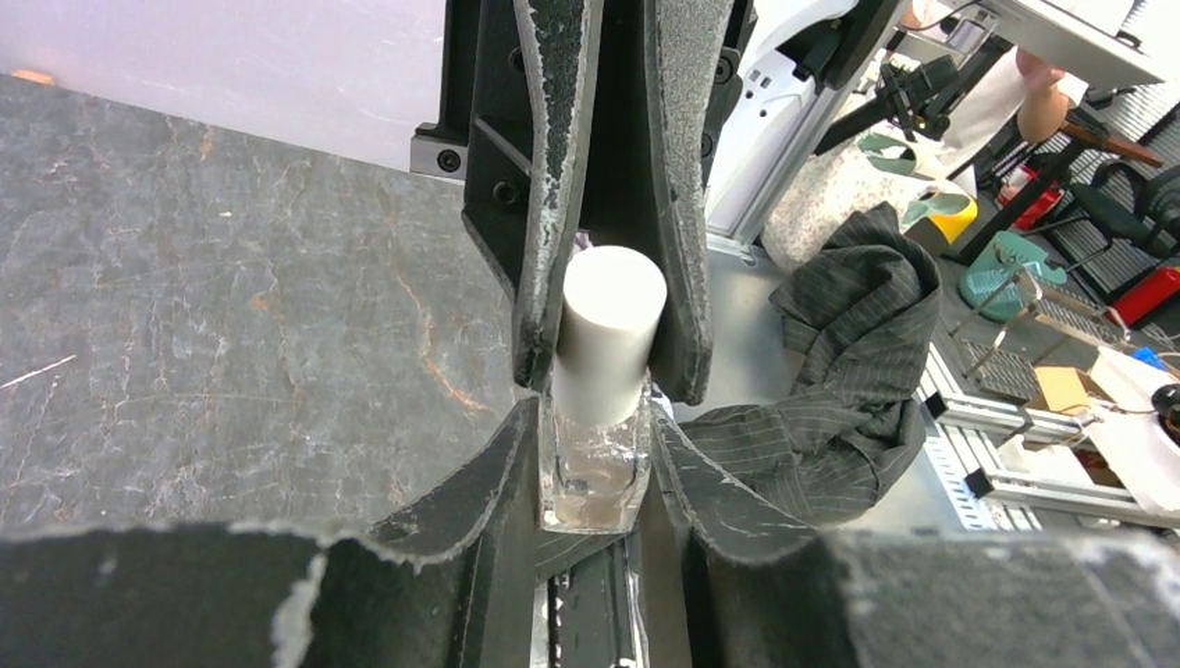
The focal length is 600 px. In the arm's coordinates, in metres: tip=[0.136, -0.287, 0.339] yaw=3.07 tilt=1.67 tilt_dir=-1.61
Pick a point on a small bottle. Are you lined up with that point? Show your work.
Small bottle: pixel (596, 402)
Where the gripper would land if lowered vertically: (591, 410)
Gap right in the picture ≈ -0.011 m
Gap up in the picture ≈ -0.031 m
Picture right, in the arm's axes = (cos(yaw), sin(yaw)) = (cos(3.07), sin(3.07)) = (-0.997, 0.072)
Picture up, in the arm's axes = (-sin(yaw), cos(yaw)) = (-0.072, -0.997)
Move = gap right × picture right + gap up × picture up = -0.011 × (-0.997, 0.072) + (-0.031) × (-0.072, -0.997) = (0.013, 0.030) m
Goal = tip + move = (0.136, -0.287) + (0.013, 0.030) = (0.149, -0.257) m
Length of the move = √(0.013² + 0.030²) = 0.033 m
Lined up (within 0.02 m)? 0.033 ≥ 0.02, so no
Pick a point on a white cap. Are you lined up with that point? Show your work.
White cap: pixel (617, 288)
Where the gripper would land if lowered vertically: (591, 410)
Gap right in the picture ≈ -0.013 m (as if seen from straight overhead; perspective puts the point's pixel right of the landing spot)
Gap up in the picture ≈ -0.026 m (as if seen from straight overhead; perspective puts the point's pixel above the landing spot)
Picture right, in the arm's axes = (cos(yaw), sin(yaw)) = (cos(3.07), sin(3.07)) = (-0.997, 0.072)
Picture up, in the arm's axes = (-sin(yaw), cos(yaw)) = (-0.072, -0.997)
Move = gap right × picture right + gap up × picture up = -0.013 × (-0.997, 0.072) + (-0.026) × (-0.072, -0.997) = (0.015, 0.025) m
Goal = tip + move = (0.136, -0.287) + (0.015, 0.025) = (0.151, -0.262) m
Length of the move = √(0.015² + 0.025²) = 0.029 m
Lined up (within 0.02 m)? 0.029 ≥ 0.02, so no
